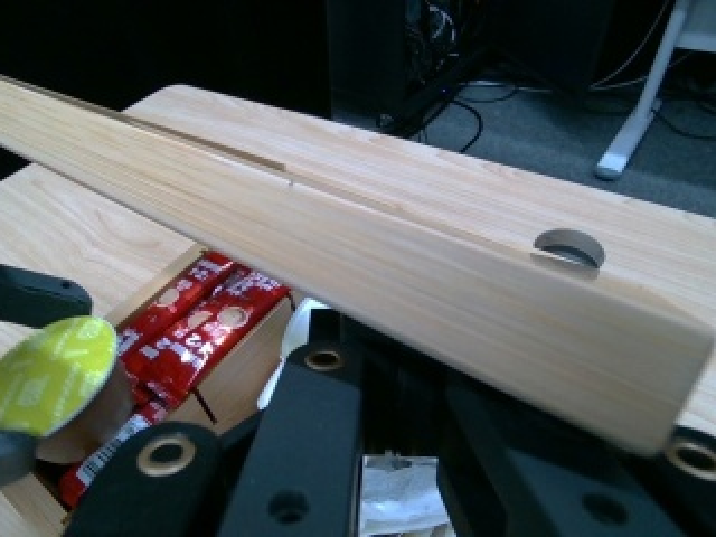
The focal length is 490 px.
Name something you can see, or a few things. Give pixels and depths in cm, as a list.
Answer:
- capsule (43, 374): 15.8 cm

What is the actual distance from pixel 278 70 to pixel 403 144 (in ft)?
2.696

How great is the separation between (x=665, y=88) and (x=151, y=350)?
206.9 centimetres

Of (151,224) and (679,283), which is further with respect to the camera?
(151,224)

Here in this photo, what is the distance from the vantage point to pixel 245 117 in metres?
0.563

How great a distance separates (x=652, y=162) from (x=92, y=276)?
1581mm

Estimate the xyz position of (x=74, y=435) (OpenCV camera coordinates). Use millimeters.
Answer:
(-89, 53, 149)

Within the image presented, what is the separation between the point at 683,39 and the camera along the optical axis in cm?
145.2

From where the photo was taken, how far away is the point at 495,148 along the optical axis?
162.8 cm

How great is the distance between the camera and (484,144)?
5.404 ft

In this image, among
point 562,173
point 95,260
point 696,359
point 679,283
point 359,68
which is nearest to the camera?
point 696,359

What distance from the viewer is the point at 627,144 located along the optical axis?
1.507 metres

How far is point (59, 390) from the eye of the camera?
15.2cm

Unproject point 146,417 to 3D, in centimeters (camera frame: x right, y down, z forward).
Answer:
(-9.7, 6.8, 21.9)

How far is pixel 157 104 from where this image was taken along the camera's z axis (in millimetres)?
610

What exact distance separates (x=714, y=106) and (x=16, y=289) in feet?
6.813

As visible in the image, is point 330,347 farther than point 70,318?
No

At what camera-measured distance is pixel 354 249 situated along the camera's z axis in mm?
67
